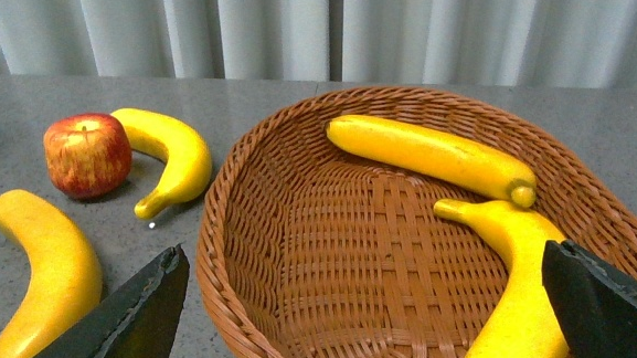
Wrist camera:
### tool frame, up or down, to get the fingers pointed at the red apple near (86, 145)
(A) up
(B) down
(B) down

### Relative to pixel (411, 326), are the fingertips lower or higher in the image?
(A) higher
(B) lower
(A) higher

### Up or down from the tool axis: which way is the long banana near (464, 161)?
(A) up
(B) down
(B) down

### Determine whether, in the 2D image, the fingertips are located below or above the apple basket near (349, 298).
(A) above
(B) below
(A) above

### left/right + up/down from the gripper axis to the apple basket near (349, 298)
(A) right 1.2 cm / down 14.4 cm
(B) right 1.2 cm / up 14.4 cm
(A) right 1.2 cm / down 14.4 cm

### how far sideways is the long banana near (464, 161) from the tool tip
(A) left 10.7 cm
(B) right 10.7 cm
(B) right 10.7 cm

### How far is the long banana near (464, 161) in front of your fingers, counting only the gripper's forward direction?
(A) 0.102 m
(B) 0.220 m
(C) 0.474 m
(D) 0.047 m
(B) 0.220 m

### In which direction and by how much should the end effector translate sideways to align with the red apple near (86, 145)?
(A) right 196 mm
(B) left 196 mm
(B) left 196 mm

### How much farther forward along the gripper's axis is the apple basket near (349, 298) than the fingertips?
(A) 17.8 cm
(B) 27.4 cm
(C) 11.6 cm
(C) 11.6 cm

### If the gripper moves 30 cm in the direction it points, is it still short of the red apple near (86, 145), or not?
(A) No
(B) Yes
(A) No

